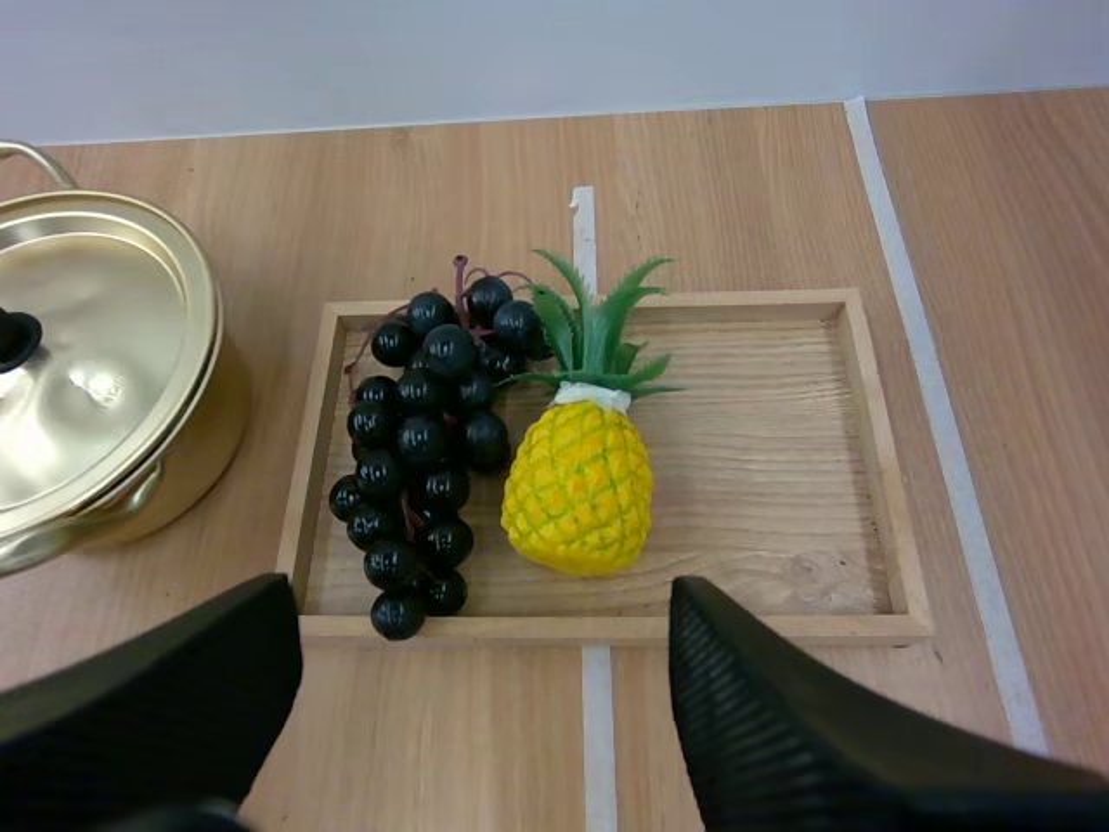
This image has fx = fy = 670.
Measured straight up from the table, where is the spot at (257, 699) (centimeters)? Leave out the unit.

18.9

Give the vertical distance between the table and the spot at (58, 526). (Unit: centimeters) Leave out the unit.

8.5

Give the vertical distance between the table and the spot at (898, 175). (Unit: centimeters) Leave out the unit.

0.0

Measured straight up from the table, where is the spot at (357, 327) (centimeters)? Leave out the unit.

1.6

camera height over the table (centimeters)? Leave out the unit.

29.5

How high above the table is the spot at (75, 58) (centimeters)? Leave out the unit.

5.8

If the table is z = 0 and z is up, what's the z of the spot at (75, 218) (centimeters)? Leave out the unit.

7.3

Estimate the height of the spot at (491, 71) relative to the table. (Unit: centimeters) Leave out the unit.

3.3

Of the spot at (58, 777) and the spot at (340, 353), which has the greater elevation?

spot at (58, 777)

